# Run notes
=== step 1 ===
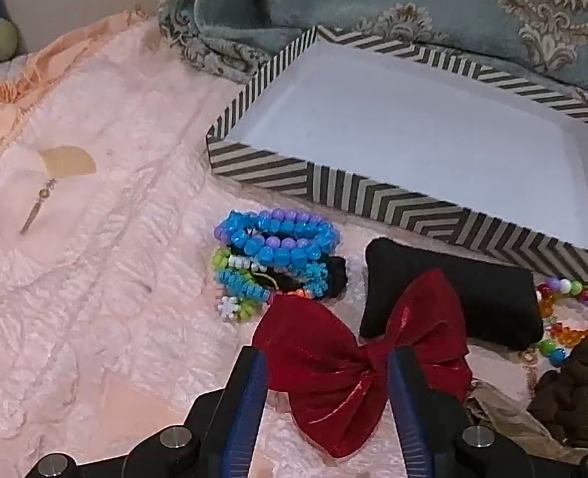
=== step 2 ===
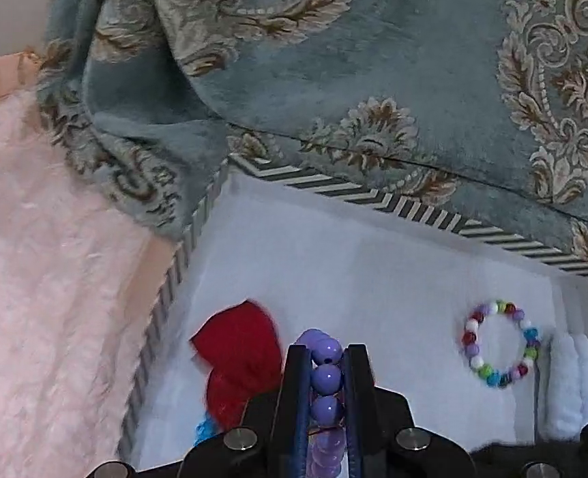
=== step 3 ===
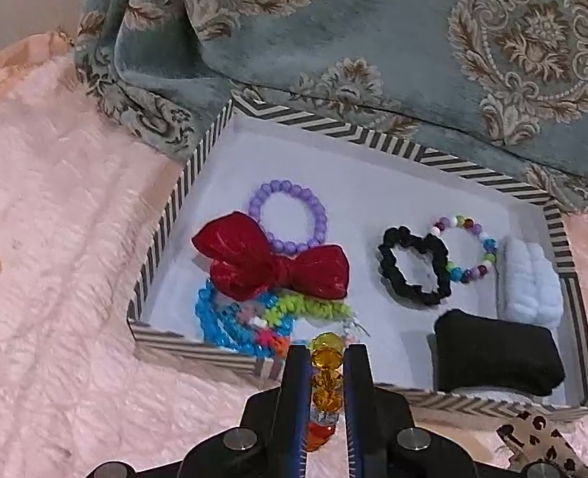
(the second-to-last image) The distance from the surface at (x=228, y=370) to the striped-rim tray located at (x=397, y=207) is 16.7cm.
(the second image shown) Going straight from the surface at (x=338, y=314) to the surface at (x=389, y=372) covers 5.0cm.
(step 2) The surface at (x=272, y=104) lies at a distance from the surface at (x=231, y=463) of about 27.9cm.
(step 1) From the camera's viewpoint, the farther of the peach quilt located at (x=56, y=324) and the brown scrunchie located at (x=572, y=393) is the peach quilt.
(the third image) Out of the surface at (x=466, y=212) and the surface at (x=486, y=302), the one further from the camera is the surface at (x=466, y=212).
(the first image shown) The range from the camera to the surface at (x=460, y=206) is 23.7cm.
